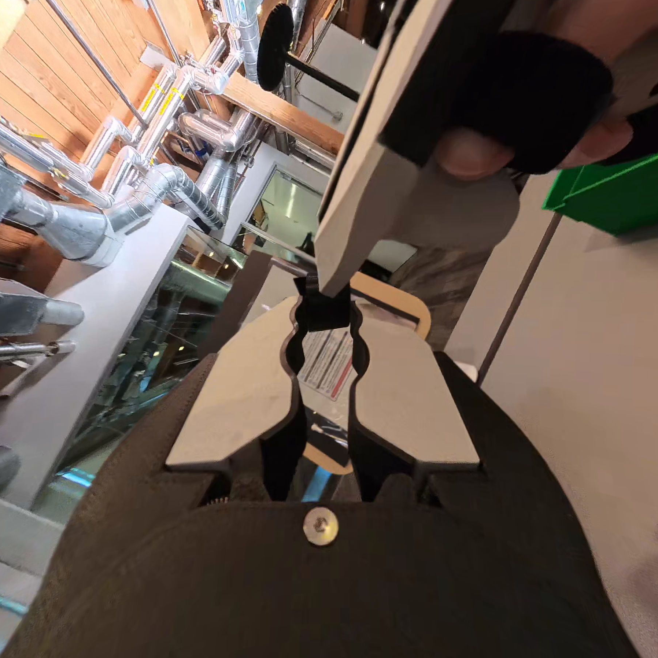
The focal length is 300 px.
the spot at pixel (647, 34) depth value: 7 centimetres.
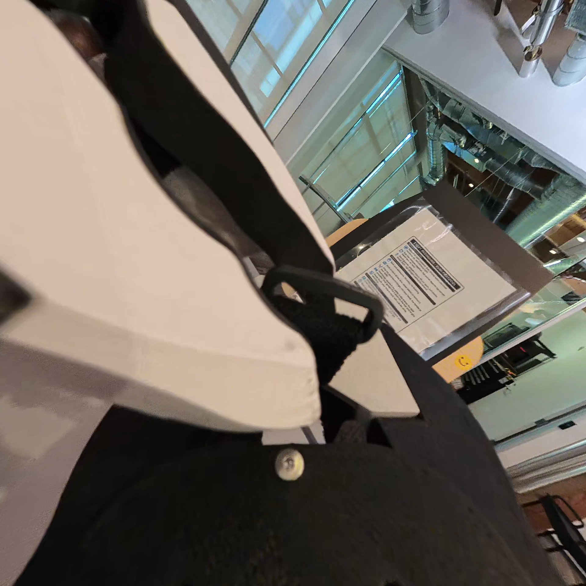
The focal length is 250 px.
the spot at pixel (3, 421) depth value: 22 centimetres.
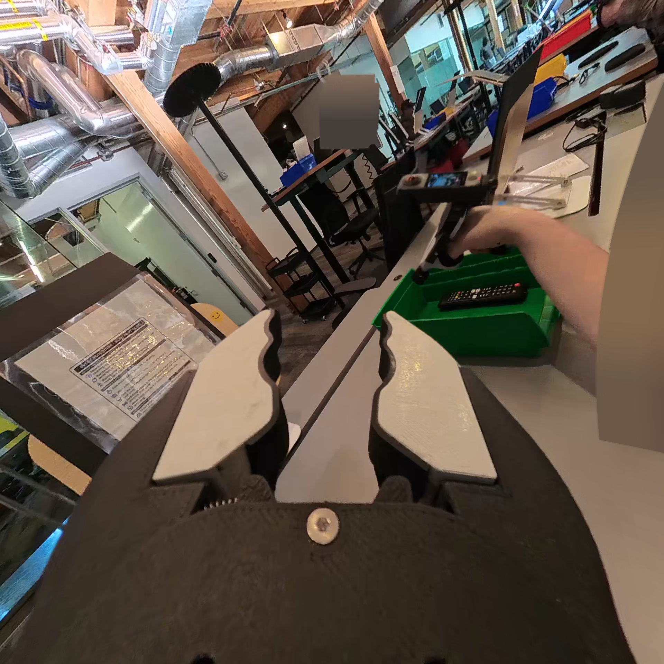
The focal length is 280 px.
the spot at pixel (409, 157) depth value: 127 centimetres.
